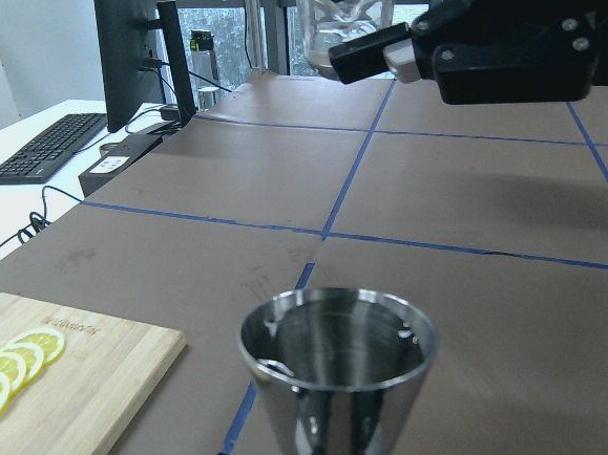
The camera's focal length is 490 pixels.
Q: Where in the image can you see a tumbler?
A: (342,23)
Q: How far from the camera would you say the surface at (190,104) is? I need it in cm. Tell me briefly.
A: It's 117.8 centimeters away.
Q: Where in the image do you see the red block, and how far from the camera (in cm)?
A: I can't answer that: there isn't a red block in the photo.
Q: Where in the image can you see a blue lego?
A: I can't find the blue lego in this picture.
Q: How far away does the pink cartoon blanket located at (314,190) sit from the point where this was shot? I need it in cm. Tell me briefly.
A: I don't see a pink cartoon blanket.
